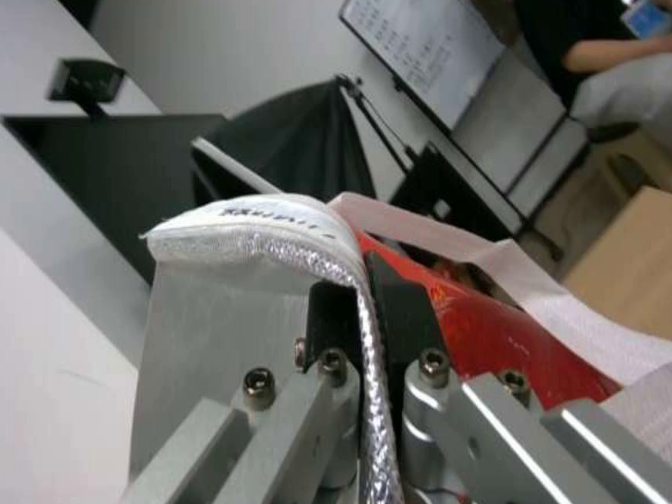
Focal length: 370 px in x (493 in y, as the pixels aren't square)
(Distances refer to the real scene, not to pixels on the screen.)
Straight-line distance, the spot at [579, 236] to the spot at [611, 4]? 0.99 m
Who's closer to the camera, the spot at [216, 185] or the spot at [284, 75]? The spot at [216, 185]
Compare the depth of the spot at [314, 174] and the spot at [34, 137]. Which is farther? The spot at [314, 174]
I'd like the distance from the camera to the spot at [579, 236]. 2.02 m
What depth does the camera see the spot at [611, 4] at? 1.30 m
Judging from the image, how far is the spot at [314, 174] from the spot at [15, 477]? 1.02 m
